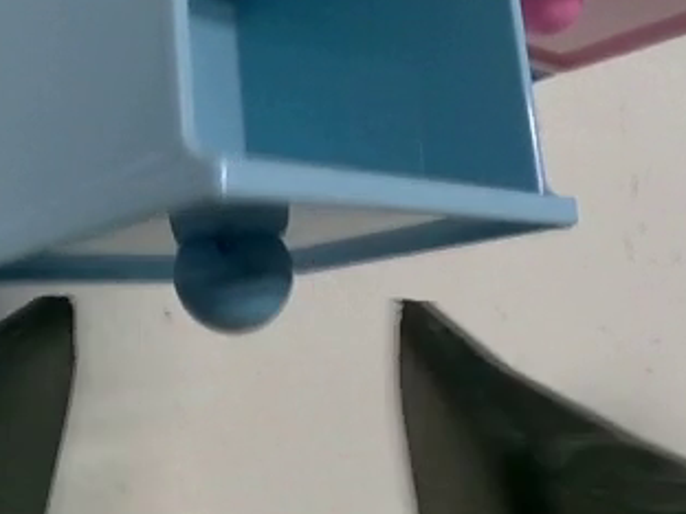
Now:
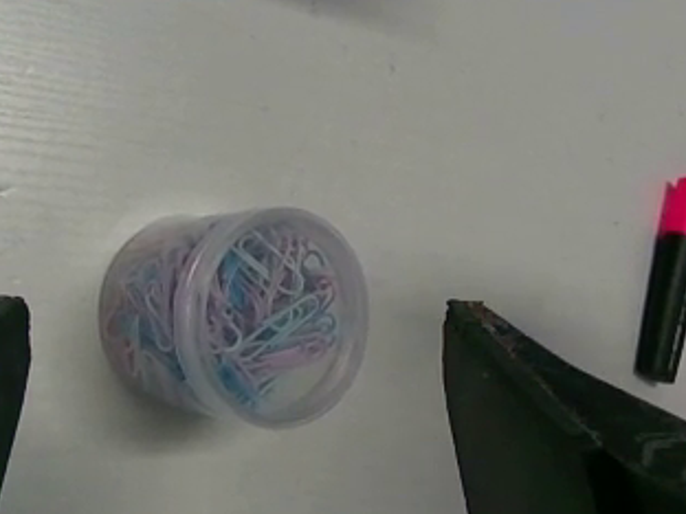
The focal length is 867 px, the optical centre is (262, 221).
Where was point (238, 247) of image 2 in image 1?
out of view
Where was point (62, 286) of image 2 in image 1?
out of view
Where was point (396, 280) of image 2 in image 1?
out of view
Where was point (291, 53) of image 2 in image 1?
out of view
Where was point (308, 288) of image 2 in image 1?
out of view
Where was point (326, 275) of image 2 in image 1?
out of view
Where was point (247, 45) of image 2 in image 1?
out of view
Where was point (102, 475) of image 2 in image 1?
out of view
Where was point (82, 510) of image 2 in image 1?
out of view
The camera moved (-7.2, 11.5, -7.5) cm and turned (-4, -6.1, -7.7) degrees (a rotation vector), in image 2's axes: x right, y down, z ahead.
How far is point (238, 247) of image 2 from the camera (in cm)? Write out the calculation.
In image 1: out of view, so can't triangulate
Estimated depth: about 22.7 cm
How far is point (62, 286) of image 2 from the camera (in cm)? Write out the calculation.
In image 1: out of view, so can't triangulate
Estimated depth: about 24.8 cm
